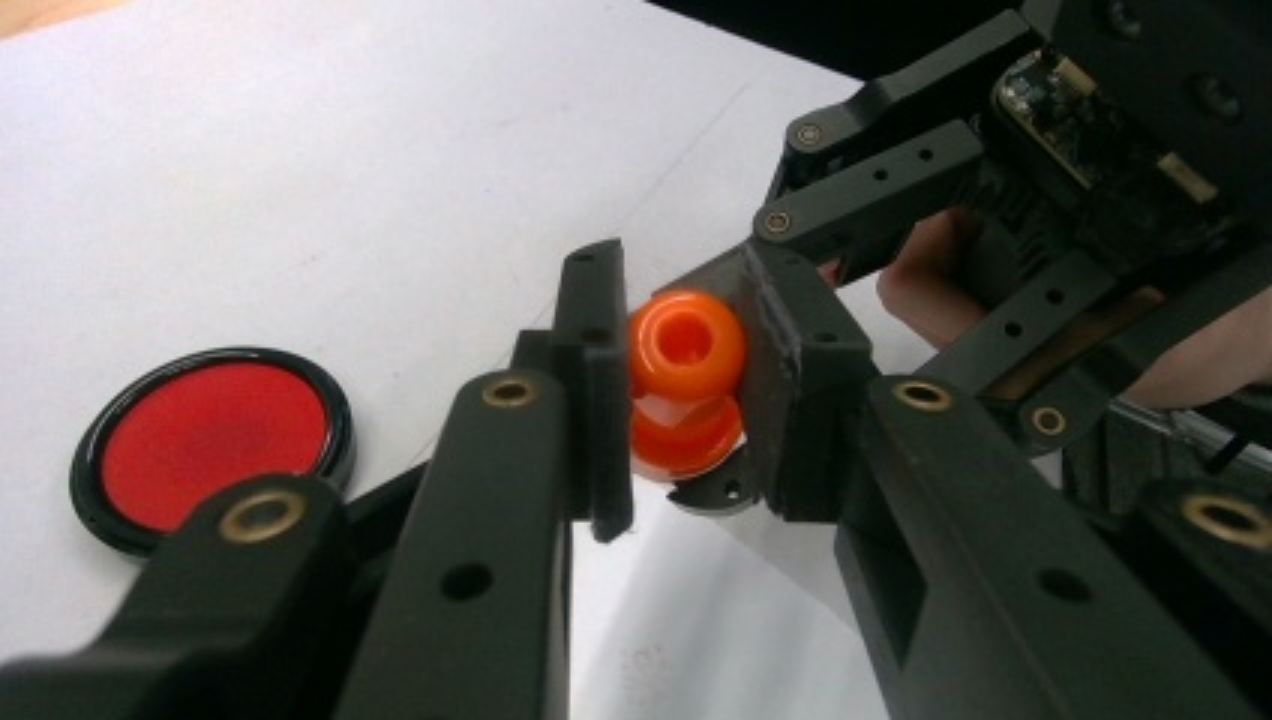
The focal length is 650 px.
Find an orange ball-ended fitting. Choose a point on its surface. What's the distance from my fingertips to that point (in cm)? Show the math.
Where the fingertips would meet: at (665, 332), depth ≈ 10.8 cm
Orange ball-ended fitting: at (685, 343), depth ≈ 10.5 cm
Forward = object depth − fingertip depth = 10.5 − 10.8 = -0.3 cm
Right of the fingertips ≈ 0.3 cm
Down from the fingertips ≈ 0.2 cm
Distance = √(forward² + right² + down²) = √((-0.3)² + 0.3² + 0.2²) = 0.5 cm
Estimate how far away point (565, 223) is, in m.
0.286
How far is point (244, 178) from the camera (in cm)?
26.9
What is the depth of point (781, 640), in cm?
18.4
